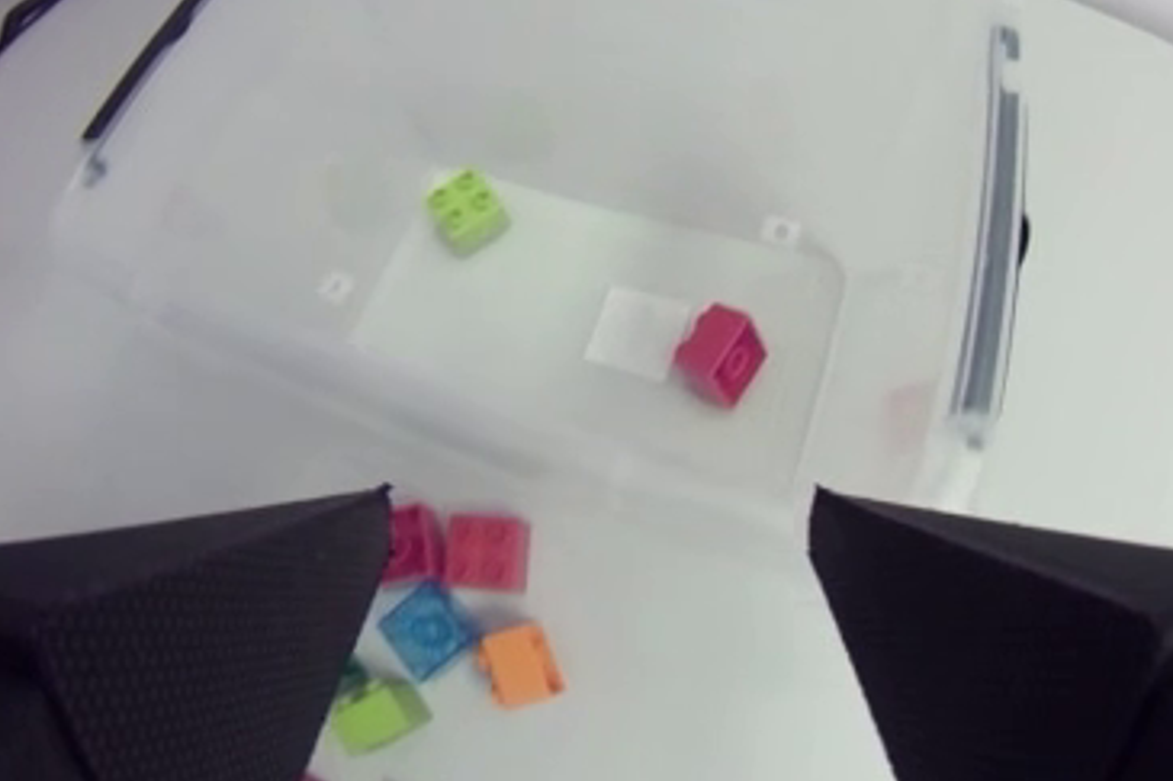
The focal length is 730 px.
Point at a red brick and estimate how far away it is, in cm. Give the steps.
Location: (724, 355)
Opposite edges: (695, 396), (745, 314)
Span in the image = √((745 − 695)² + (396 − 314)²) = 96 px
Actual span ≈ 4.0 cm
Distance = focal length × actual span / span in the image = 730 × 4.0 / 96 = 30.4 cm
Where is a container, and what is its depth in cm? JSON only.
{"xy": [997, 133], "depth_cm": 17.3}
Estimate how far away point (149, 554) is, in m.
0.055
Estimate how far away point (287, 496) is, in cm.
32.7
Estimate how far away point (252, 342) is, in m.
0.164
